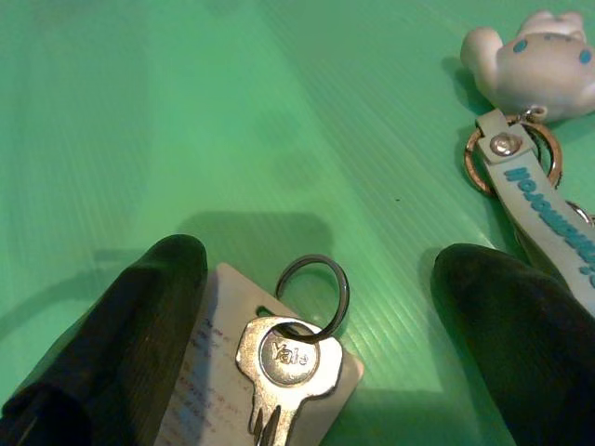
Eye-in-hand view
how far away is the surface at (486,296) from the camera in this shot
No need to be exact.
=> It's about 8 centimeters away.
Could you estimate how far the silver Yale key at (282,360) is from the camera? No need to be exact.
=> The camera is 9 centimeters from the silver Yale key at (282,360).
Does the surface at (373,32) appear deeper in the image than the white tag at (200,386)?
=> Yep
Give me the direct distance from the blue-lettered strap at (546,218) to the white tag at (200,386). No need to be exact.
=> 9 centimeters or so.
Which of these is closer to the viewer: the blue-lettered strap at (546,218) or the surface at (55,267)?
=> The blue-lettered strap at (546,218) is nearer the lens.
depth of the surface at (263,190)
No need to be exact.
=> Roughly 12 centimeters.
